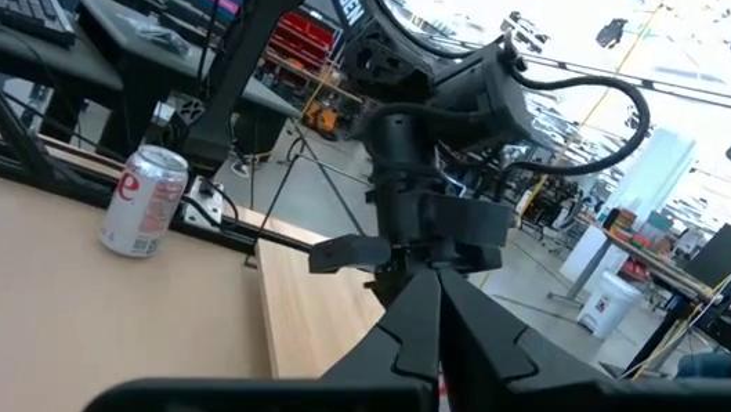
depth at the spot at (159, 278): 54.5 centimeters.
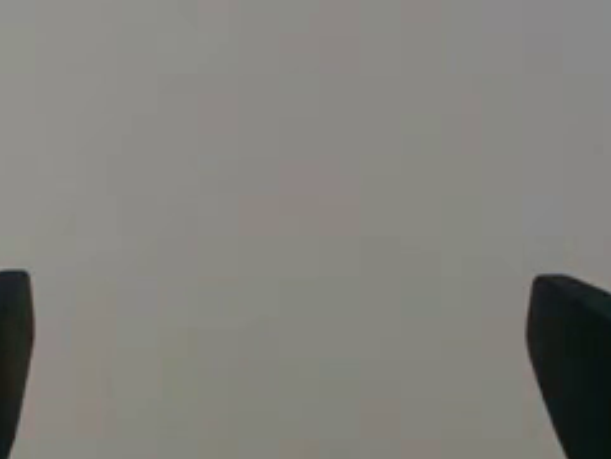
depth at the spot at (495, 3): 27.8 centimeters.
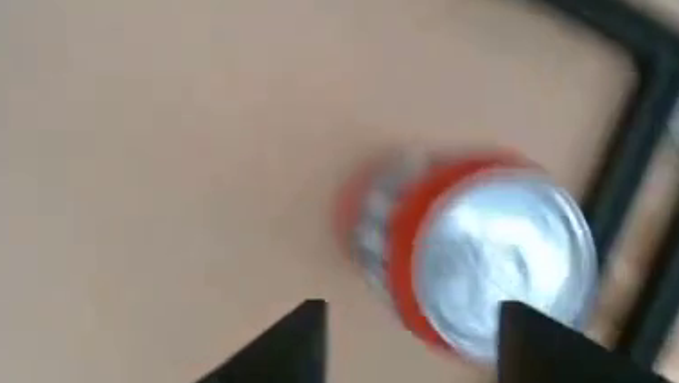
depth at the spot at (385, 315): 27.4 centimeters.
